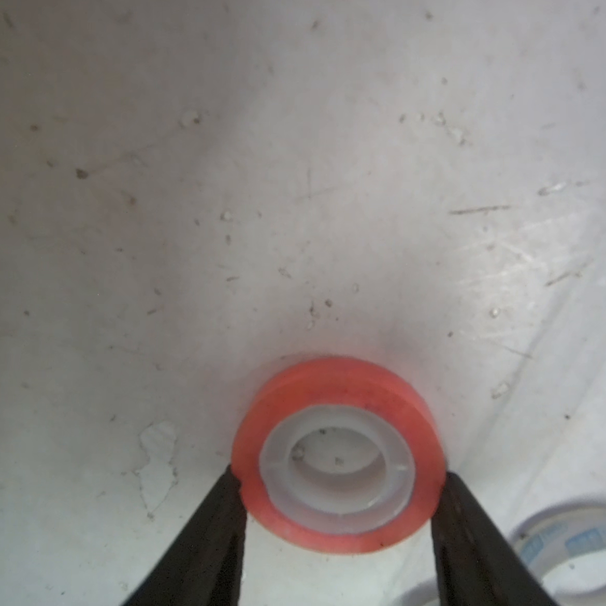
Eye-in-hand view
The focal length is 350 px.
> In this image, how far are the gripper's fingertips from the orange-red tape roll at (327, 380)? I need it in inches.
roughly 1.4 in
